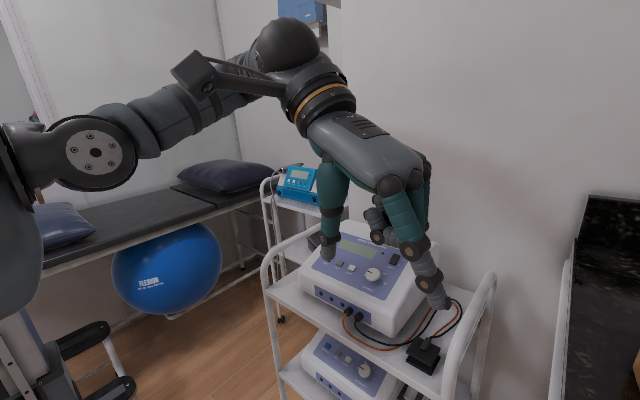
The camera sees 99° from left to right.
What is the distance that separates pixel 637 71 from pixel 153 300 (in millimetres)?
1621

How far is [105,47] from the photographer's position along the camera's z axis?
143.9 cm

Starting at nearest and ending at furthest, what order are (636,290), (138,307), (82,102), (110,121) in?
(110,121) → (636,290) → (138,307) → (82,102)

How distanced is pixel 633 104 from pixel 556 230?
0.776 ft

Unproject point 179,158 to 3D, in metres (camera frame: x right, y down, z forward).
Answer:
(-0.923, -0.273, 1.807)

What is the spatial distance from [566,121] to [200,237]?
140.8cm

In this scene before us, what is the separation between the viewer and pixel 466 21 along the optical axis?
536mm

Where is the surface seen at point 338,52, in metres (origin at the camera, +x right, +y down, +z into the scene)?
(0.084, -0.668, 1.246)

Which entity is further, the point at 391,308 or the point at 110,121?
the point at 391,308

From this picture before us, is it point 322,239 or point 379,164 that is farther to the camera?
point 322,239

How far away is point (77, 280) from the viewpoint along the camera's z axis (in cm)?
151.7

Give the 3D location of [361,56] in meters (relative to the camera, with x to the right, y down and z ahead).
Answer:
(0.106, -0.366, 0.701)

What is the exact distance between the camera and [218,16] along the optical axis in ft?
6.024

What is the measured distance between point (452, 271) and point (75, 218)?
1.368m

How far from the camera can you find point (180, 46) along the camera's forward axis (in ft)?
5.576

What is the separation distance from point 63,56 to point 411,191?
1.861 metres

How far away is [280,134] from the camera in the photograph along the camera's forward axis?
5.804 feet

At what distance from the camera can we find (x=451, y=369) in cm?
39.5

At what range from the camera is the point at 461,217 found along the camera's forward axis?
652mm

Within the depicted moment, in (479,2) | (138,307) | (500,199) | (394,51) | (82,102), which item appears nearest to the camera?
(479,2)

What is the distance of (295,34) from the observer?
245 mm

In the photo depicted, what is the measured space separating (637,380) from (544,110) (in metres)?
0.422
